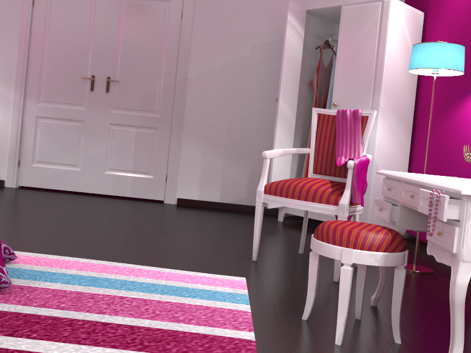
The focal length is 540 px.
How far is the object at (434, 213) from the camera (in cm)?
164.5
